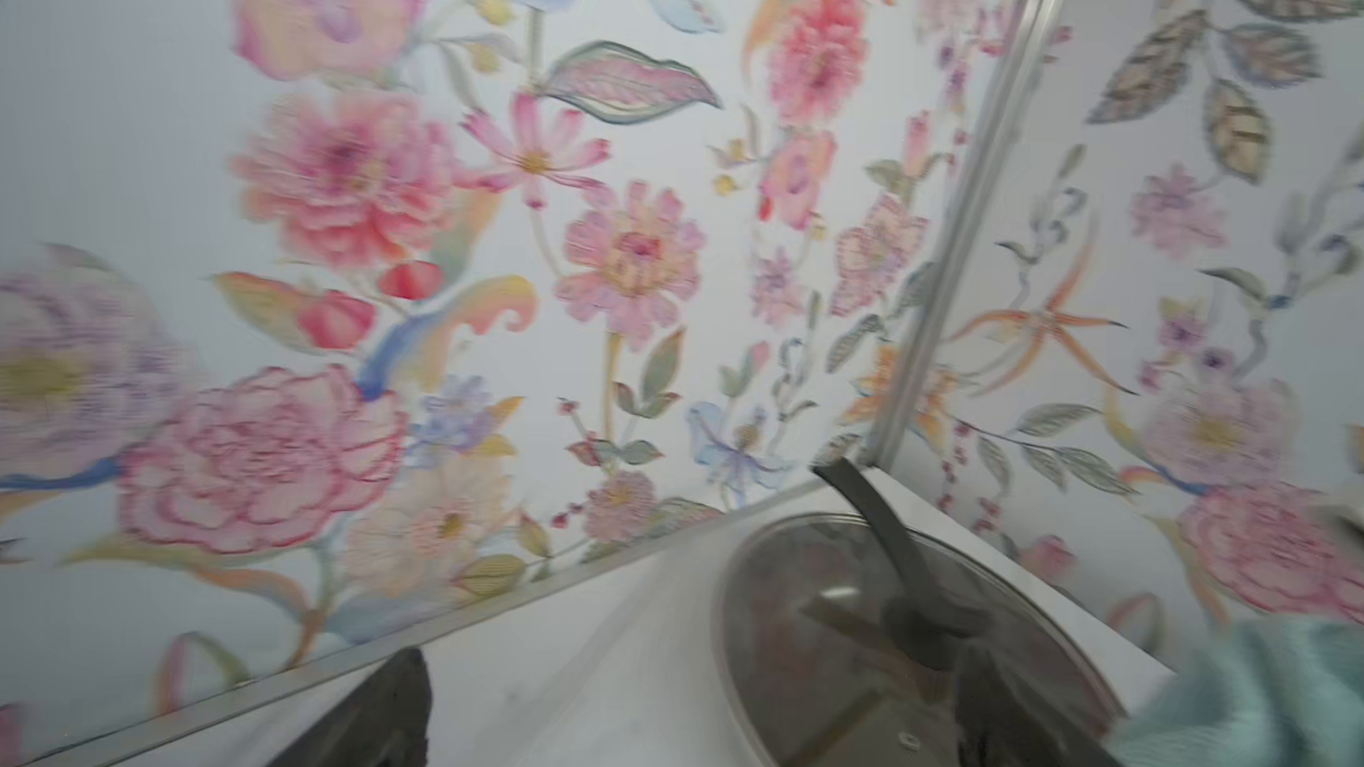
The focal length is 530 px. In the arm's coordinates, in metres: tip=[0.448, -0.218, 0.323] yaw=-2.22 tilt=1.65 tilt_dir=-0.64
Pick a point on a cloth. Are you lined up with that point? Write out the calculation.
Cloth: at (1246, 756)
Going straight down, the gripper lands: below the image
Gap right in the image ≈ 0.222 m
Gap up in the image ≈ 0.063 m
Image right, in the arm's axes = (cos(yaw), sin(yaw)) = (cos(-2.22), sin(-2.22)) = (-0.605, -0.797)
Image up, in the arm's axes = (-sin(yaw), cos(yaw)) = (0.797, -0.605)
Move = gap right * image right + gap up * image up = 0.222 * (-0.605, -0.797) + 0.063 * (0.797, -0.605) = (-0.084, -0.215) m
Goal = tip + move = (0.448, -0.218) + (-0.084, -0.215) = (0.364, -0.433) m
Length of the move = sqrt((-0.084)^2 + (-0.215)^2) = 0.231 m
Lined up (within 0.02 m)? 0.231 >= 0.02, so no
